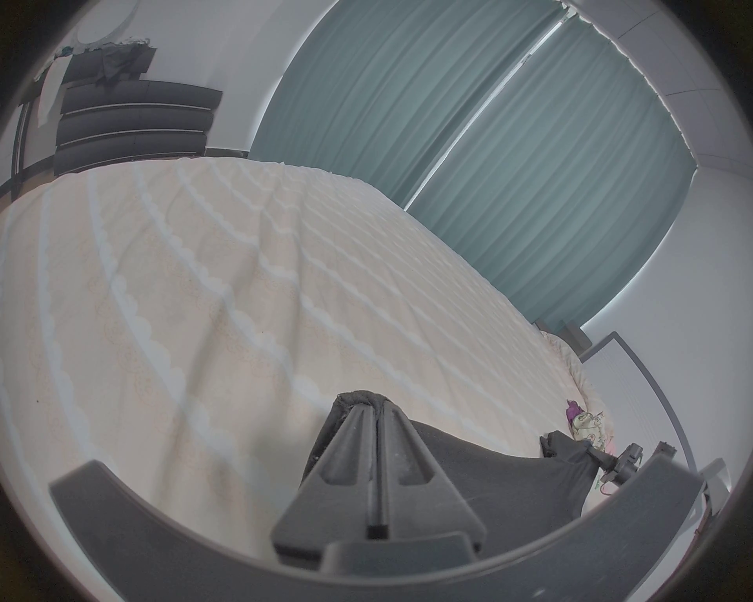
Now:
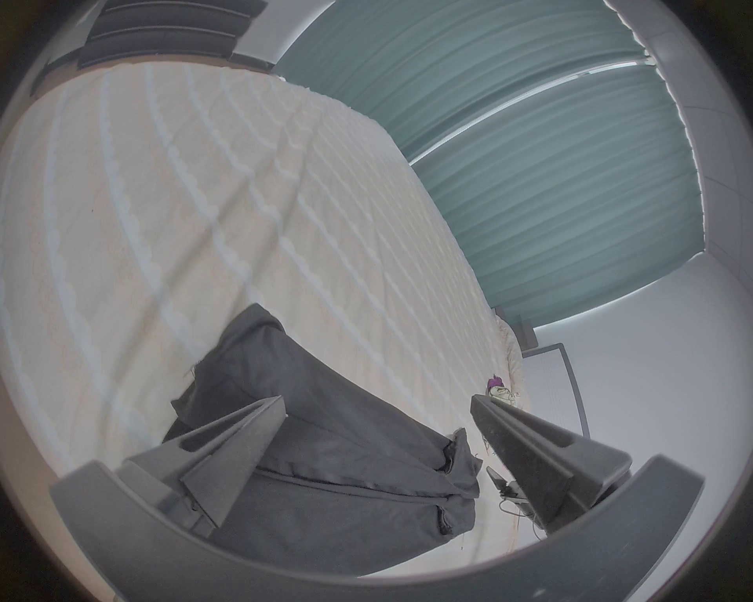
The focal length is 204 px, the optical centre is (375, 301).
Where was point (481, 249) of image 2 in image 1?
[500, 270]
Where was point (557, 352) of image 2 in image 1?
[613, 342]
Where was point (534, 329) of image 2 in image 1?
[582, 328]
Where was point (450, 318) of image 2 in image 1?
[513, 368]
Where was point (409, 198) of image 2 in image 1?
[422, 247]
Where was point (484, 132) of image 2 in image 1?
[463, 154]
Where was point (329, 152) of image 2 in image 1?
[325, 226]
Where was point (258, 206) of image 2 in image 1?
[249, 338]
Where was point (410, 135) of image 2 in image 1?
[395, 182]
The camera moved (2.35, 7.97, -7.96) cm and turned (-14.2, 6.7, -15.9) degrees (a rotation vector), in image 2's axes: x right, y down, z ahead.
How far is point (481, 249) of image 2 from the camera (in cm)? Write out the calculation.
Same point in image 1: (500, 270)
Lens distortion: too large to triangulate
Estimated depth ≈ 148.9 cm
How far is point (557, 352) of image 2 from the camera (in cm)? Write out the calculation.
Same point in image 1: (613, 342)
Lens distortion: too large to triangulate
Estimated depth ≈ 133.2 cm
